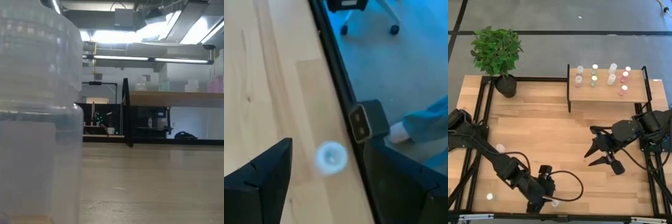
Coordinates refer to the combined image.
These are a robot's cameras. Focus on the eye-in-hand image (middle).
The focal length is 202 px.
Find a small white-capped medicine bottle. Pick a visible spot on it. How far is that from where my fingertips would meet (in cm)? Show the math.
Where the fingertips would meet: at (329, 149), depth ≈ 11.0 cm
Small white-capped medicine bottle: at (331, 157), depth ≈ 21.1 cm
Ahead = object depth − fingertip depth = 21.1 − 11.0 = 10.1 cm
Right of the fingertips ≈ 1.2 cm
Down from the fingertips ≈ 2.7 cm
Distance = √(ahead² + right² + down²) = √(10.1² + 1.2² + 2.7²) = 10.5 cm
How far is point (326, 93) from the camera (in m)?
0.306
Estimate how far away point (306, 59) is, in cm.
32.3
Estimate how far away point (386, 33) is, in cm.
139.2
